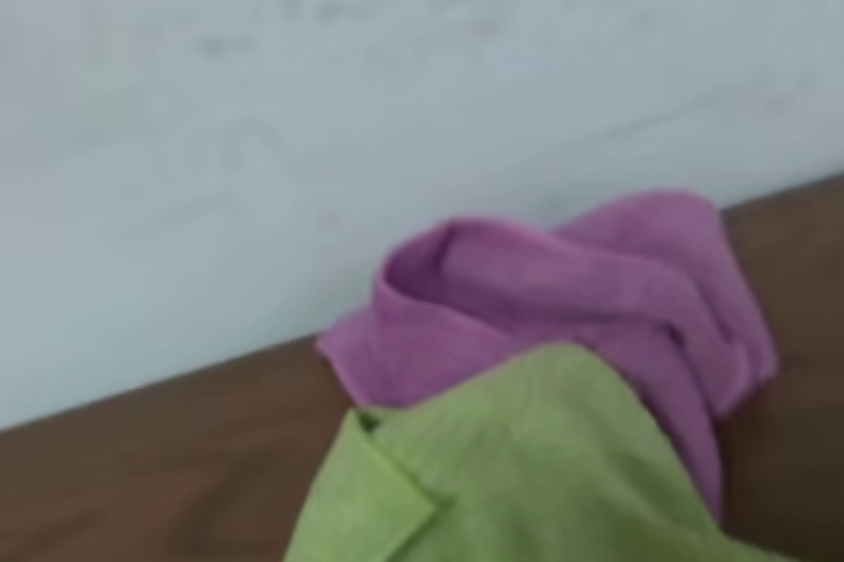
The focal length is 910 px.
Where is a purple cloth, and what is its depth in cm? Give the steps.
Pixel: (624, 286)
Endpoints: (392, 257), (768, 374)
Span in the image = √((768 − 392)² + (374 − 257)²) = 394 px
Physical span ≈ 15.4 cm
Depth = focal length × physical span / span in the image = 910 × 15.4 / 394 = 35.6 cm
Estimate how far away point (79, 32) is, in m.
0.321
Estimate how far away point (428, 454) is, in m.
0.319
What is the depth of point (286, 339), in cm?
43.3
